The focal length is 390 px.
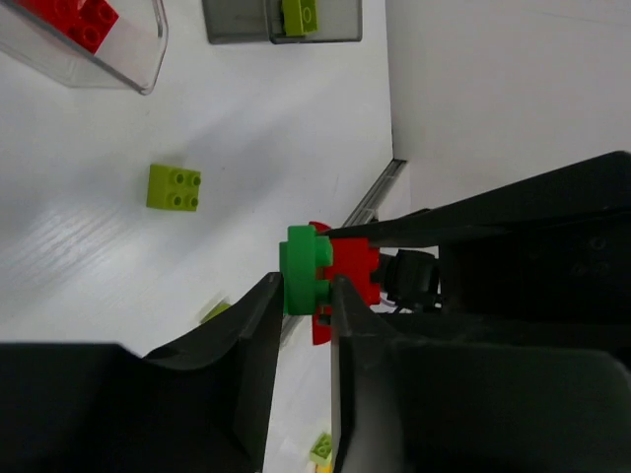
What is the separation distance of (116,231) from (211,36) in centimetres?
16.7

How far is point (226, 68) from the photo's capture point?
0.325 meters

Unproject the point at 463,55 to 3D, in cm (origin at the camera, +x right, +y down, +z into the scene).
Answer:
(24.6, -30.6, 63.7)

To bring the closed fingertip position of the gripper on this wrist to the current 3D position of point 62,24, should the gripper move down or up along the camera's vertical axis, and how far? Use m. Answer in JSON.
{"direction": "up", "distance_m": 0.126}

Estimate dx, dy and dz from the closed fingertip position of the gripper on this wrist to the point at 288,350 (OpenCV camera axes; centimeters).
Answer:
(-2.9, 12.5, 34.6)

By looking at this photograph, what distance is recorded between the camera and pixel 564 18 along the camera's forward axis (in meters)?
0.548

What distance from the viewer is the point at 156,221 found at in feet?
0.952

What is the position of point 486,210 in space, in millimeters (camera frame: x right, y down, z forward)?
(70, -12, 158)

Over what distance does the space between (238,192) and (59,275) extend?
16.9 cm

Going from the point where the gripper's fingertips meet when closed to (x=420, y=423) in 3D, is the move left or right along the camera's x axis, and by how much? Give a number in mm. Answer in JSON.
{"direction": "right", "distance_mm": 16}

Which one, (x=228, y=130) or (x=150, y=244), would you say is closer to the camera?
(x=150, y=244)

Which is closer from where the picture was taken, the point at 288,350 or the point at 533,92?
the point at 288,350

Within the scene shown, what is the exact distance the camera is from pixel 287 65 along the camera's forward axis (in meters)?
0.398

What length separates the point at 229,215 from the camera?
0.361 meters

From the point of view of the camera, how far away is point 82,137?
0.232 metres

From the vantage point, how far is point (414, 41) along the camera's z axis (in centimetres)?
66.0

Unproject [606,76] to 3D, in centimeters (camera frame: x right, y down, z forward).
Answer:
(43.0, -24.2, 56.5)

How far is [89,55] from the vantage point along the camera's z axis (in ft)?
0.707

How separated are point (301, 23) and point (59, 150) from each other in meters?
0.248

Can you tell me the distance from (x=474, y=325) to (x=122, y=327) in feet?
0.796

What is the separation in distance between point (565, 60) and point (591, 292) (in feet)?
1.914

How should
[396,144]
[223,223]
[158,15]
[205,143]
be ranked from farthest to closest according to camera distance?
1. [396,144]
2. [223,223]
3. [205,143]
4. [158,15]

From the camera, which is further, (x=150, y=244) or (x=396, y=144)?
(x=396, y=144)

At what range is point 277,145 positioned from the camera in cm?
40.7

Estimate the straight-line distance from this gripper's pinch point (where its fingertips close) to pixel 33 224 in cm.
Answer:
17.0

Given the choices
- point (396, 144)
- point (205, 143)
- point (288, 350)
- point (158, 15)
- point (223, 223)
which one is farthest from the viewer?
point (396, 144)

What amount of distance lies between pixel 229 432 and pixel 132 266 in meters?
0.225
